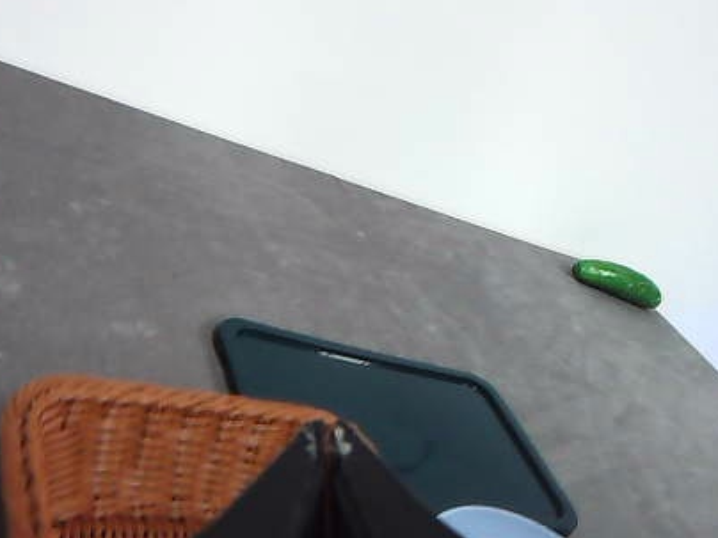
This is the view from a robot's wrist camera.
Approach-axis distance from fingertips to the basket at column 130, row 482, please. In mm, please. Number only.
209

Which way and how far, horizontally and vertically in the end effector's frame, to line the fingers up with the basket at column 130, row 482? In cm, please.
left 9.3, down 14.8

